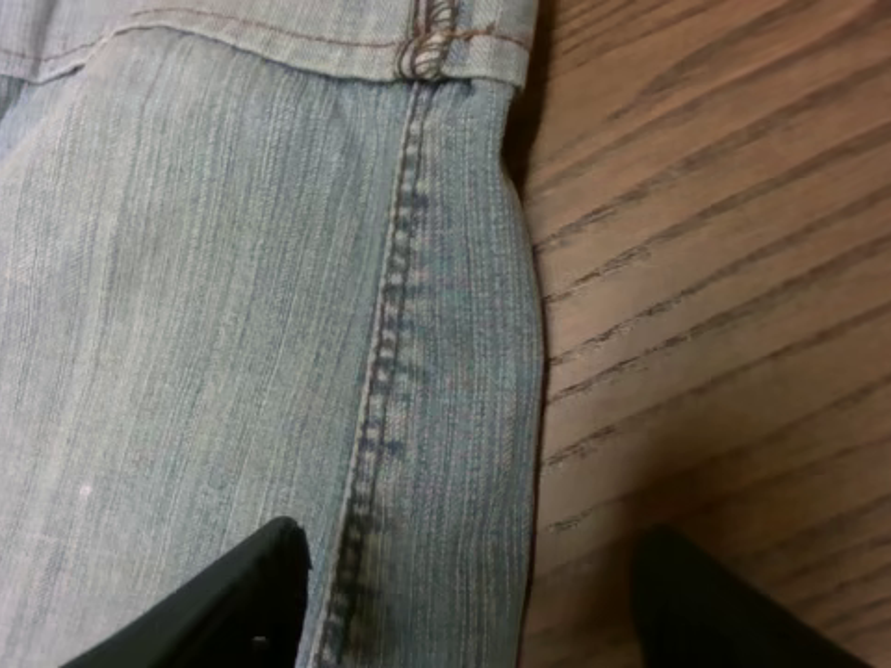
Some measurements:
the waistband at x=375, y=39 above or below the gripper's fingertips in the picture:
Above.
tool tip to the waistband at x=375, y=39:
0.112 m.
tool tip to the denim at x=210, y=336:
0.073 m.
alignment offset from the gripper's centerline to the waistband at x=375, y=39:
Left by 0.021 m; up by 0.075 m.
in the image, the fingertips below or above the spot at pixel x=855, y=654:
Above.
